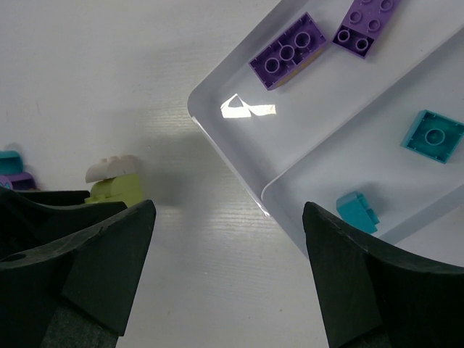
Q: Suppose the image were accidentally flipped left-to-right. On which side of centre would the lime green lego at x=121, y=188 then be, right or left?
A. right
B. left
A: A.
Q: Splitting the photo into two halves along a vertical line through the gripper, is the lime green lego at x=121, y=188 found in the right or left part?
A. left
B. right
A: A.
